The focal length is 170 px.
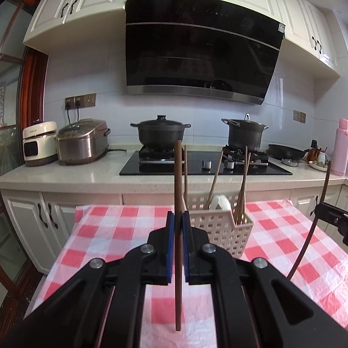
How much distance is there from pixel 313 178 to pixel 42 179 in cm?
127.9

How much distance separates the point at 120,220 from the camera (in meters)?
0.493

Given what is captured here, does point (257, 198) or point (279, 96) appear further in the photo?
point (279, 96)

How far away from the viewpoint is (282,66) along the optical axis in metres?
0.949

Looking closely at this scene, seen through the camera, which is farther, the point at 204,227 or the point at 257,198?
the point at 257,198

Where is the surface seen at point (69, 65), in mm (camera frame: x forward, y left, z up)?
(842, 779, 807)

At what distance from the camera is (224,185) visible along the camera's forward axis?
565 mm

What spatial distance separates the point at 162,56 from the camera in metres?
0.739

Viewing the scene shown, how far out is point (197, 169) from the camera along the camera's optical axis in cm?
68.3

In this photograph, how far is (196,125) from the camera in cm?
109.0

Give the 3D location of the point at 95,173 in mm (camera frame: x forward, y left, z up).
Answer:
(622, 321, 3)

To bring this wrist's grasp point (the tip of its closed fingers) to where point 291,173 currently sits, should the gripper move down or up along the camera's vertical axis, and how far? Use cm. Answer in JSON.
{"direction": "up", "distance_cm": 4.2}

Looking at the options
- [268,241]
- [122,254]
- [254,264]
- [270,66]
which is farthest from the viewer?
[270,66]

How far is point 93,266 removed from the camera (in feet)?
0.193

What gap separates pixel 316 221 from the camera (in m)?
0.139

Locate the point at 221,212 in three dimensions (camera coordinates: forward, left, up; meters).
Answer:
(0.283, -0.084, -0.070)

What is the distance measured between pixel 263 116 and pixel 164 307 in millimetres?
1317

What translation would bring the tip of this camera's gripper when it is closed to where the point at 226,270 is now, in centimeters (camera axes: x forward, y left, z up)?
(-7.1, -1.8, -0.4)

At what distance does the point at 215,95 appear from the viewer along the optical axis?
944 millimetres

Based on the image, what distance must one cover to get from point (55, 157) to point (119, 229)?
688mm

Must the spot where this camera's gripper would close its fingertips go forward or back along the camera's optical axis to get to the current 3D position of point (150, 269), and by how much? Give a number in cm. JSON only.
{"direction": "back", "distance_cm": 6.5}

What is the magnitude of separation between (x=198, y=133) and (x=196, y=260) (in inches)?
43.21

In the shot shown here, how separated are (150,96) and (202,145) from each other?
48.6cm

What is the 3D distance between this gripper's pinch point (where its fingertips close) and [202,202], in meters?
0.241

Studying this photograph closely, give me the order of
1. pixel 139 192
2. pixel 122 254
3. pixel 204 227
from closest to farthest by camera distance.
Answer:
pixel 204 227 < pixel 122 254 < pixel 139 192

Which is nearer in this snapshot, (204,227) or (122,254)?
(204,227)

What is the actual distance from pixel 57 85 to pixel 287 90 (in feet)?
6.074
